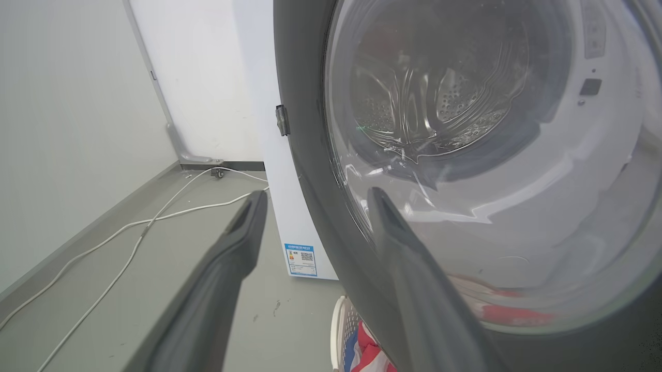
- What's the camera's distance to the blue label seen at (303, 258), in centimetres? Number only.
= 60.0
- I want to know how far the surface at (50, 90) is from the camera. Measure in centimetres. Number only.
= 67.6
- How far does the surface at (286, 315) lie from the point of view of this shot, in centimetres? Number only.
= 58.8
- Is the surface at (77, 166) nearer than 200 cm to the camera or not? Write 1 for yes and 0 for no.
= 1
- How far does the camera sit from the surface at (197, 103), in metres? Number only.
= 1.065
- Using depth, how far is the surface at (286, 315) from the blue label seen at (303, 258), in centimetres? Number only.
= 13.8
